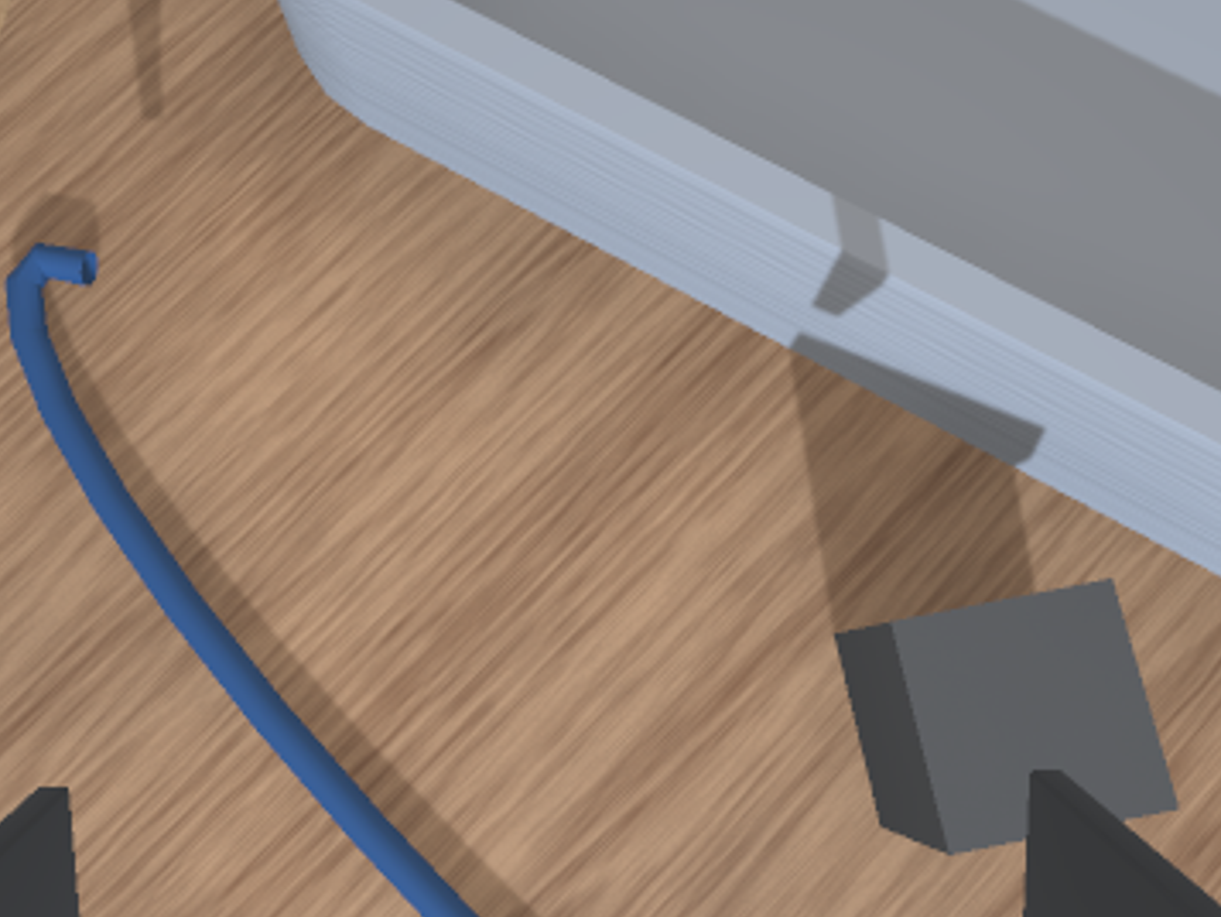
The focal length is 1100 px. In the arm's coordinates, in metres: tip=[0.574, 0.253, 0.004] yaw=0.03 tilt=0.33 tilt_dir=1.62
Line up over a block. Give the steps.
Block: pixel (1003, 713)
Going straight down, the gripper lands at: (550, 808)
Offset right in the picture: about 0.060 m
Offset up in the picture: about 0.015 m
Picture right, in the arm's axes = (cos(yaw), sin(yaw)) = (cos(0.03), sin(0.03)) = (1.000, 0.030)
Picture up, in the arm's axes = (-sin(yaw), cos(yaw)) = (-0.030, 1.000)
Move = offset right * picture right + offset up * picture up = 0.060 * (1.000, 0.030) + 0.015 * (-0.030, 1.000) = (0.060, 0.017) m
New position = tip + move = (0.574, 0.253) + (0.060, 0.017) = (0.634, 0.270) m
Length of the move = sqrt(0.060^2 + 0.017^2) = 0.062 m
Lined up already (within 0.02 m)? 0.062 >= 0.02, so no
